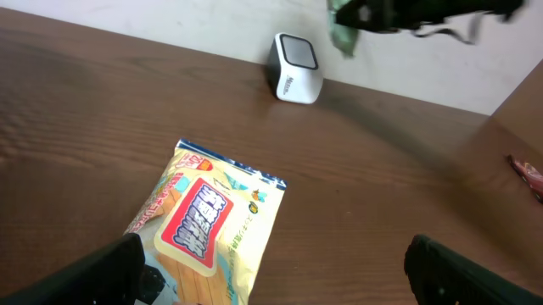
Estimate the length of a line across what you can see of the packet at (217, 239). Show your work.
Physical size: about 11.4 cm
Edge pixels: (137, 213), (262, 254)
Apparent size = sqrt((262 - 137)^2 + (254 - 213)^2) = 132 px
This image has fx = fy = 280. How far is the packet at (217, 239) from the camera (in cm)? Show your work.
Distance from the camera = focal length * physical size / apparent size = 280 * 11.4 / 132 = 24.2 cm
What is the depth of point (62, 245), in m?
0.218
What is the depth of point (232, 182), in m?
0.290
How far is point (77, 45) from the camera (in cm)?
43.9
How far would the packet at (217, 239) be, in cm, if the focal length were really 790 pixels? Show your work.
Distance from the camera = focal length * physical size / apparent size = 790 * 11.4 / 132 = 68.2 cm
